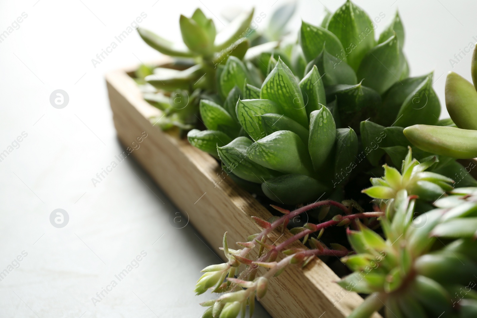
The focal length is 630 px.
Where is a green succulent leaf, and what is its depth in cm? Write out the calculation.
Position in the image: (285, 92)
Endpoints: (272, 70), (305, 126)
Size in the image = sqrt((305 - 272)**2 + (126 - 70)**2) = 65 px
Real size ~ 2.8 cm
Distance from the camera = focal length * real size / size in the image = 630 * 2.8 / 65 = 27.1 cm
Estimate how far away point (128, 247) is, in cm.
34.9
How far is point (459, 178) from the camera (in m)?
0.28
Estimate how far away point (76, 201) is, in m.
0.39
